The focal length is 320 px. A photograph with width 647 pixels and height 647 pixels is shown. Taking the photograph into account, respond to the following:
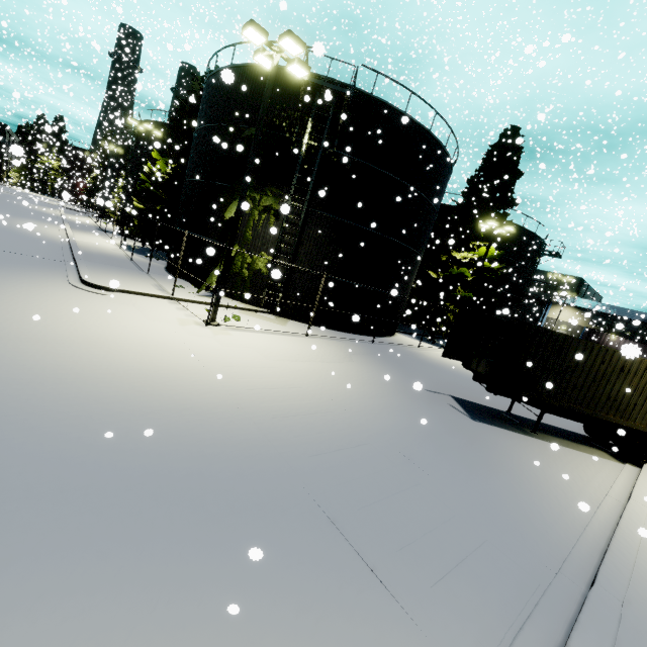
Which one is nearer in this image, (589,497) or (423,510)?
(423,510)

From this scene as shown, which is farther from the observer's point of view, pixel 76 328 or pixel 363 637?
pixel 76 328

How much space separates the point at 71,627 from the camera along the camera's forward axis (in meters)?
2.82

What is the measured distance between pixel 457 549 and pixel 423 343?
20.5m

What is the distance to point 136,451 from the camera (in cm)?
509

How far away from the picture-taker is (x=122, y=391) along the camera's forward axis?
259 inches

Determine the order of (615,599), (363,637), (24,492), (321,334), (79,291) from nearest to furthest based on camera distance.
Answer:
(363,637), (24,492), (615,599), (79,291), (321,334)

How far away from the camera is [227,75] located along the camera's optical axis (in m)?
4.53

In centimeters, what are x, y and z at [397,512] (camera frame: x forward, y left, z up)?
(552, -127, -322)

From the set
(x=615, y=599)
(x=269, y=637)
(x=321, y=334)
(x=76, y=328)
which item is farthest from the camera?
(x=321, y=334)

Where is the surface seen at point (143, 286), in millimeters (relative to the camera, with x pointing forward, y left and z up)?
(14820, 8267, 1690)

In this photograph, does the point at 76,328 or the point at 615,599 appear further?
the point at 76,328

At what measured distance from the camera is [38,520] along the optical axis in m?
3.62

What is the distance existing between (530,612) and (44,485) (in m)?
6.56

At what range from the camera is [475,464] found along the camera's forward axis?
319 inches

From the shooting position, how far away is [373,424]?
8.61 m

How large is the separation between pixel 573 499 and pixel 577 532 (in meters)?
1.57

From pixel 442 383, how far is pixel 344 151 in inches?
496

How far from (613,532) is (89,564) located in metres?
9.36

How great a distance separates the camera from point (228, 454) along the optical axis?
5672 mm

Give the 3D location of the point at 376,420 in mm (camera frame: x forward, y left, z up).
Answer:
(8906, -1461, -2658)

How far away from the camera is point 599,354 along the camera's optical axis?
10.8 metres

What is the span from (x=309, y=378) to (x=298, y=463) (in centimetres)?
456
